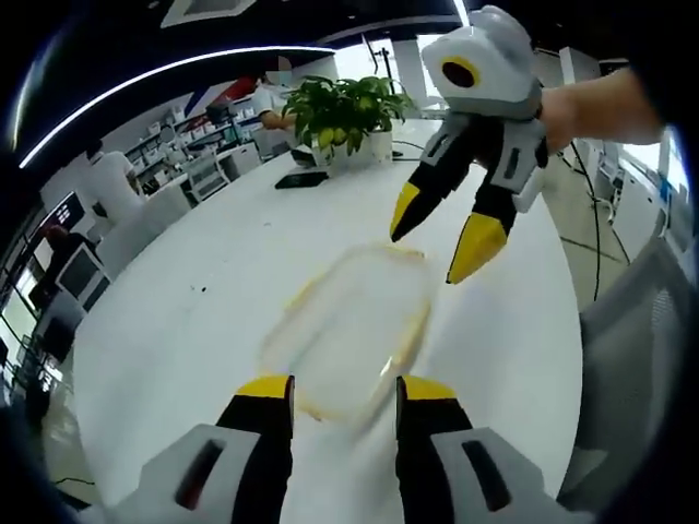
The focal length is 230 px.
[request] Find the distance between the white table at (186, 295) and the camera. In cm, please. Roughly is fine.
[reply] 37 centimeters
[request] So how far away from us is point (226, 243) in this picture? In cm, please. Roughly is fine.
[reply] 48 centimeters
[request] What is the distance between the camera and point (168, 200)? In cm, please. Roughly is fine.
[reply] 75 centimeters
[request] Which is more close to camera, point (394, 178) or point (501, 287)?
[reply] point (501, 287)
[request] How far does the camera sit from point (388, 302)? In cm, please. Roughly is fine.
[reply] 28 centimeters
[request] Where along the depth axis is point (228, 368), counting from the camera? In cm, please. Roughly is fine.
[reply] 24 centimeters
